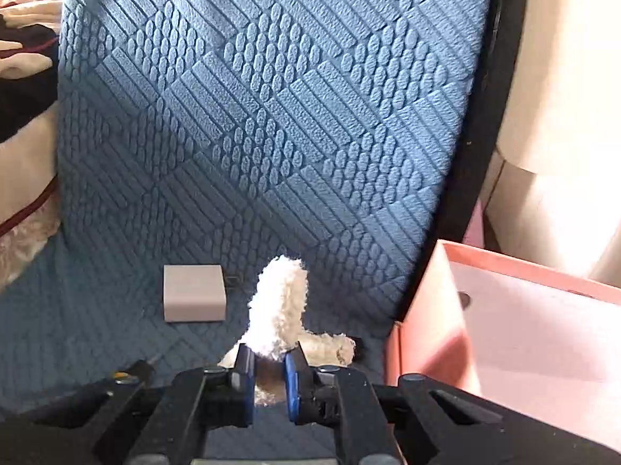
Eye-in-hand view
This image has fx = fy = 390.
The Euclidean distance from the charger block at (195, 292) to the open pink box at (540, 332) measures 30.7 centimetres.
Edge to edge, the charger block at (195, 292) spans 5.3 centimetres.
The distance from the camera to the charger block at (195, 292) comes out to 32.1 centimetres.
